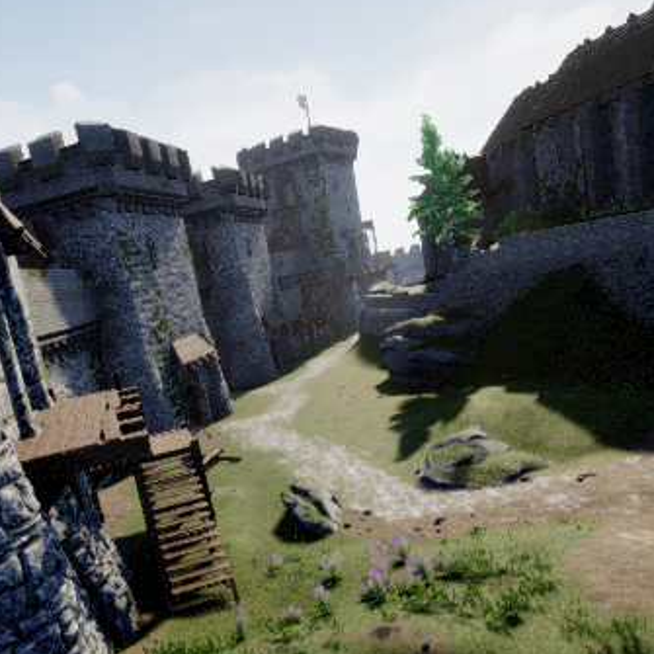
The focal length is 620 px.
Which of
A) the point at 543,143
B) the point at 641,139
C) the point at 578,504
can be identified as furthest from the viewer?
the point at 543,143

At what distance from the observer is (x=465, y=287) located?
137ft

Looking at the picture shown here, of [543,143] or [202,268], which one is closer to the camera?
[543,143]

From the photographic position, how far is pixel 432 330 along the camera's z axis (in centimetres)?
4068

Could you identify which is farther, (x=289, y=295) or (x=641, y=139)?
(x=289, y=295)

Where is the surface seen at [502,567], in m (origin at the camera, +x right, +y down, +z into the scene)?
(3.90, 5.46, 14.18)

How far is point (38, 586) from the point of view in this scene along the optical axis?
7566mm

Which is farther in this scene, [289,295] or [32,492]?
[289,295]

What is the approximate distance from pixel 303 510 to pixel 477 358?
20620mm

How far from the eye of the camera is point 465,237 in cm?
5063

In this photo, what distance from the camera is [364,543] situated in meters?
18.4

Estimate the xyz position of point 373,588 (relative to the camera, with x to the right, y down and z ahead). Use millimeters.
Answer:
(1033, 5913, 13694)

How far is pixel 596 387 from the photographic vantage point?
27.3m

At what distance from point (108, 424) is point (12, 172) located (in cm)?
2564

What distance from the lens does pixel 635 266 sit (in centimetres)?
2975

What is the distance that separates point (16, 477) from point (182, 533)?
10147 millimetres

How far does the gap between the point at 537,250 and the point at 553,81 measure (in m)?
11.4

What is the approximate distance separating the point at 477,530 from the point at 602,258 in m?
17.9

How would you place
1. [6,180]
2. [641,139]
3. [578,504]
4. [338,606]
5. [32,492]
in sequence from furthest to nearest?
[641,139]
[6,180]
[578,504]
[338,606]
[32,492]

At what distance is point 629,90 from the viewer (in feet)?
114

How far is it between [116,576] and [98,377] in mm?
17517

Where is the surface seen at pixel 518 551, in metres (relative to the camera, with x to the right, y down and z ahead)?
(4.63, 5.58, 15.58)

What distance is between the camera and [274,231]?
242 ft
